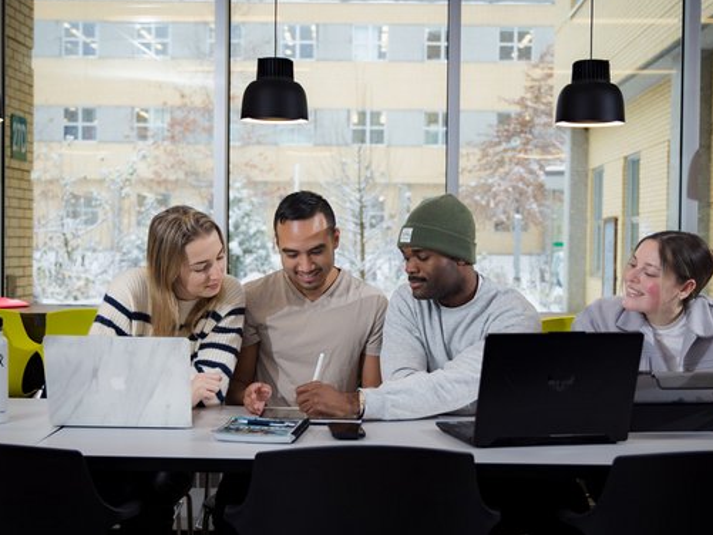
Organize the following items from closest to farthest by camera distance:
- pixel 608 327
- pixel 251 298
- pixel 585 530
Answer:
pixel 585 530 < pixel 608 327 < pixel 251 298

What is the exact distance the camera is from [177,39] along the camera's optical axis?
21.6 ft

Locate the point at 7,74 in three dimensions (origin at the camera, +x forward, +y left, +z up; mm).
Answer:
(6387, 2431, 1344)

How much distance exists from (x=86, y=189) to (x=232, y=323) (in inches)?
153

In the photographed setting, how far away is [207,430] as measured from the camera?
243 cm

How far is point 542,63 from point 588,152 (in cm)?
73

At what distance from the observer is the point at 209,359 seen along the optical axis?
116 inches

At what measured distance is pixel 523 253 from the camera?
21.7 ft

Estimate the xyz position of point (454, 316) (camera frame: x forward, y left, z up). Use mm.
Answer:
(2925, -314, -157)

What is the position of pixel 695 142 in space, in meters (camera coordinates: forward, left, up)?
(6.11, -2.26, 0.83)

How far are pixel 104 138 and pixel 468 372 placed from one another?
4.66m

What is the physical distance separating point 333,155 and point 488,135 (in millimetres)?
1137

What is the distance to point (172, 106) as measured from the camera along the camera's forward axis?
6.57m

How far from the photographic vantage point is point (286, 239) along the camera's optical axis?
321 centimetres

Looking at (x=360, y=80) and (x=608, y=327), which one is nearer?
(x=608, y=327)

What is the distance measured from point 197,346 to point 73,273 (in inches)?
148

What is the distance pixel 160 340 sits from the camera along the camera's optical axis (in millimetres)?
2341

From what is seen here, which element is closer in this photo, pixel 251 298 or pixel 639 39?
pixel 251 298

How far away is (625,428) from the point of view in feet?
7.48

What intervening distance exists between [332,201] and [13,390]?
122 inches

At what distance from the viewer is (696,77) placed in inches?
240

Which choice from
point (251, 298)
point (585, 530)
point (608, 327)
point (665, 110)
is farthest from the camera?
point (665, 110)
